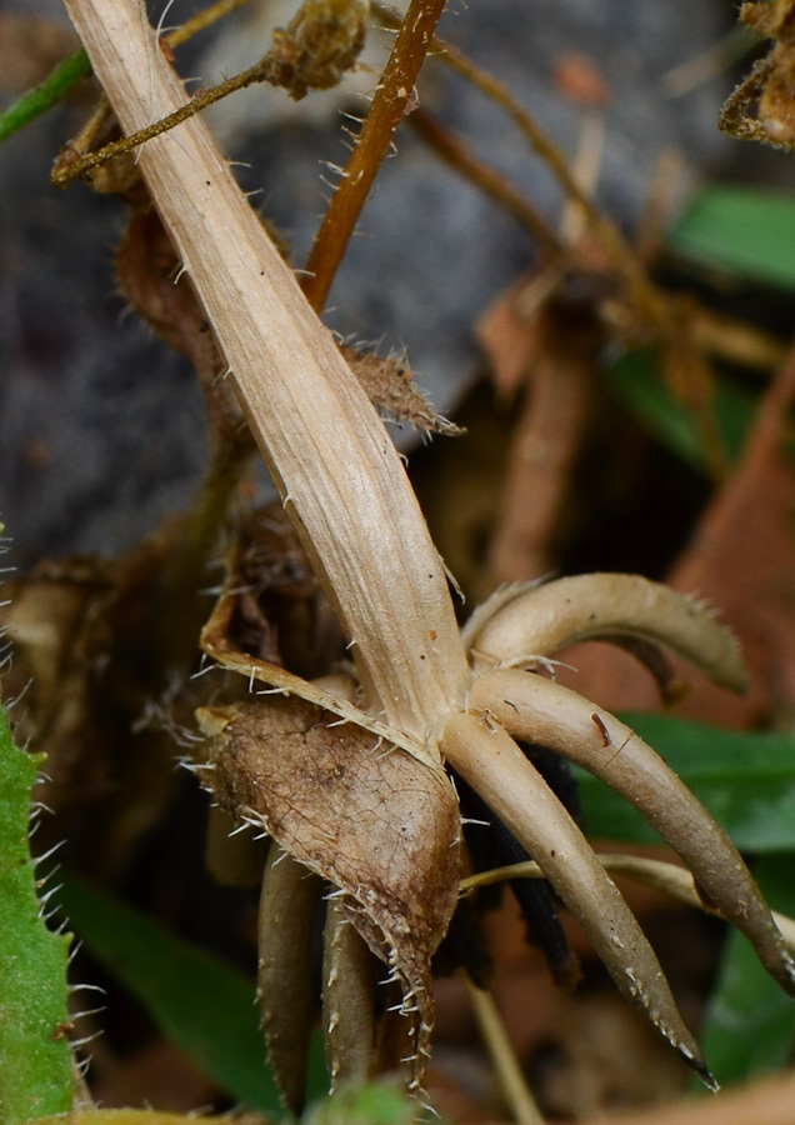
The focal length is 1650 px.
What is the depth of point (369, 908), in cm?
7.6
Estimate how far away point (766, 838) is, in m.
0.095
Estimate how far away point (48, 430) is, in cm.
11.3
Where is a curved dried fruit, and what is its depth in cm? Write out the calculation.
Pixel: (568, 870)
Edges: (459, 716), (714, 1084)
Size in the image = √((714 - 459)² + (1084 - 716)²) = 448 px
Actual size ≈ 2.1 cm
Depth = focal length · actual size / size in the image = 1650 · 2.1 / 448 = 7.7 cm
